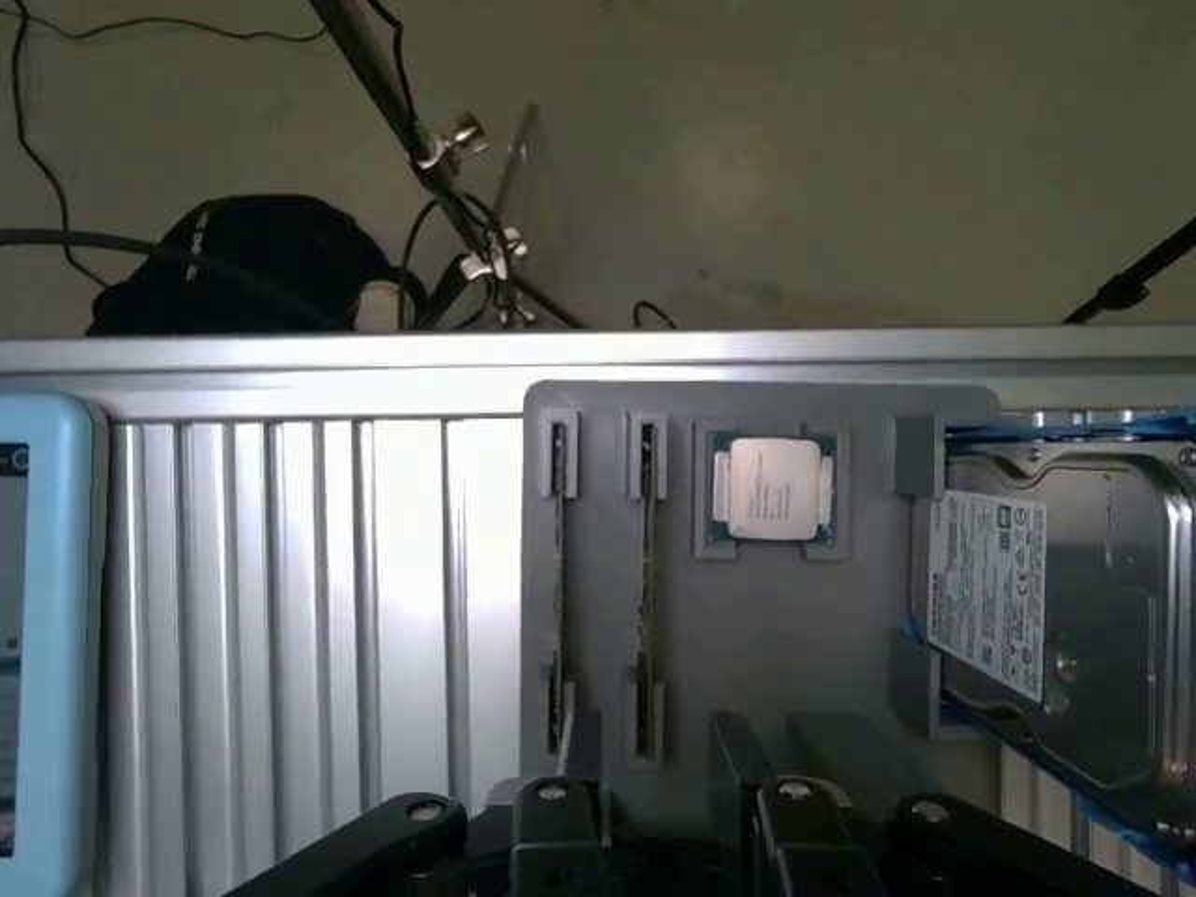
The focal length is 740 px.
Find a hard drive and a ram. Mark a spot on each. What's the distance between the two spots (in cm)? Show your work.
Hard drive: pixel (1039, 600), depth ≈ 22.2 cm
Ram: pixel (645, 561), depth ≈ 30.4 cm
Gap in the image plane ≈ 11.5 cm
Depth gap = 30.4 - 22.2 = 8.2 cm
Total distance = sqrt(gap in the image plane^2 + depth gap^2) = sqrt(11.5^2 + 8.2^2) = 14.1 cm
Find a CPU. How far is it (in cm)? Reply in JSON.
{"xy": [770, 490], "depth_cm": 30.3}
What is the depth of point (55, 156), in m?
1.174
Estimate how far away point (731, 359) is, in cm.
32.4
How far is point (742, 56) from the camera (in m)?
1.179
